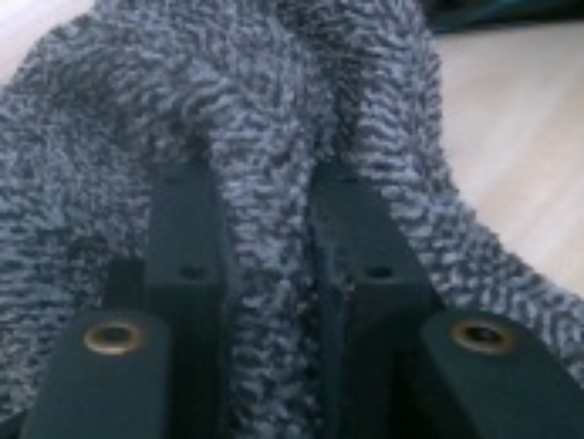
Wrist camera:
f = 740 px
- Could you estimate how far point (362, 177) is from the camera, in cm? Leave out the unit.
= 9.4
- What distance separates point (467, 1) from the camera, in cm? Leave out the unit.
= 18.6
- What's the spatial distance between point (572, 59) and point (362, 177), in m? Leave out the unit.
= 0.126
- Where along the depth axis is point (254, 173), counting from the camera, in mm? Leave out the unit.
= 87
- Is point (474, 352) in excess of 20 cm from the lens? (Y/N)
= N
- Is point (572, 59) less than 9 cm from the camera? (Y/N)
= N
